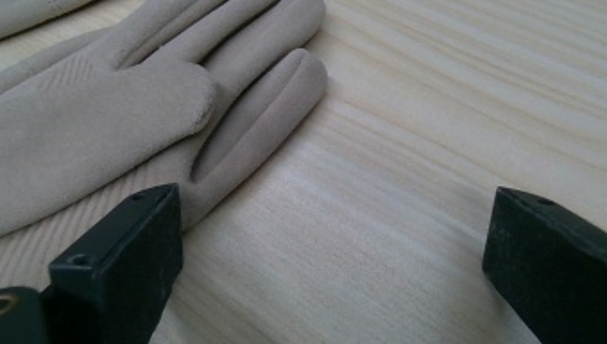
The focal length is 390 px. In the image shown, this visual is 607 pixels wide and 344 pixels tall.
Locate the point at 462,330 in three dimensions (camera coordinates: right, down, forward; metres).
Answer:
(0.040, 0.040, 0.098)

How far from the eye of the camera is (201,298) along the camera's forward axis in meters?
0.101

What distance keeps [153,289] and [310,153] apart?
64mm

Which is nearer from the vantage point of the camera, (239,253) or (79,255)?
(79,255)

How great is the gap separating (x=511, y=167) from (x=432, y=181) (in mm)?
26

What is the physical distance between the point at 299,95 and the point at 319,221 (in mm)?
39

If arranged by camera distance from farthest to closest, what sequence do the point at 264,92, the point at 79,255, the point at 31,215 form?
the point at 264,92 > the point at 31,215 > the point at 79,255

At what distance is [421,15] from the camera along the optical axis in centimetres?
15.4

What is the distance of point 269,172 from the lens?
0.390ft

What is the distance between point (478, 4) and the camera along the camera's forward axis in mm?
157

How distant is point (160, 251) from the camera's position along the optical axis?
7.7cm

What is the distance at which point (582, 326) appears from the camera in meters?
0.064

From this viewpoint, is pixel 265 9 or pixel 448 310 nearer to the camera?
pixel 448 310

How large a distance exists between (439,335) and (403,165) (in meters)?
0.049

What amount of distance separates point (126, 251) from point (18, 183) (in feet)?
0.168

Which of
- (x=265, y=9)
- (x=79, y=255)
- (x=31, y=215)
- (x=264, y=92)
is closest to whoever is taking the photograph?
(x=79, y=255)

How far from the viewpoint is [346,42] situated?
14.6 centimetres

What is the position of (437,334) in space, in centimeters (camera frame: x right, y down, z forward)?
(3.4, 4.1, 9.8)

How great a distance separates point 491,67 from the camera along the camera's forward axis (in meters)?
0.141

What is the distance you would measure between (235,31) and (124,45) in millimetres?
38

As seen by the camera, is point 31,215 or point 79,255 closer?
point 79,255

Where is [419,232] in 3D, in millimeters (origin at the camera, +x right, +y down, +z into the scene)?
(33, 17, 110)

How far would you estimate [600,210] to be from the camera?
0.114m
